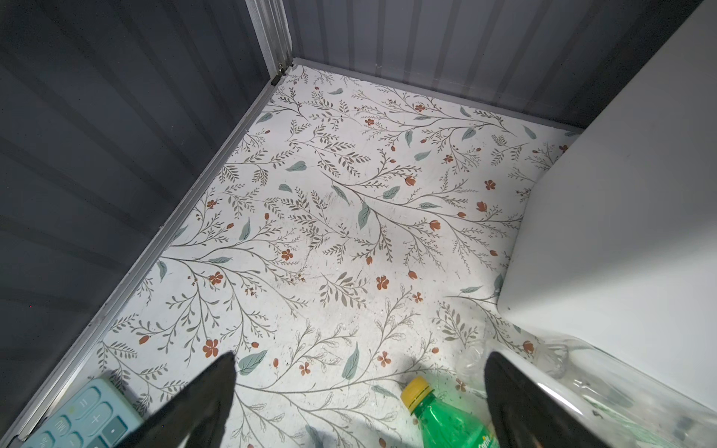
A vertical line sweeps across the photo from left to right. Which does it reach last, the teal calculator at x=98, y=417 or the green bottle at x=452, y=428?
the green bottle
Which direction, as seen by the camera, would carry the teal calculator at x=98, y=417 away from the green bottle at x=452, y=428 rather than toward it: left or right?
left
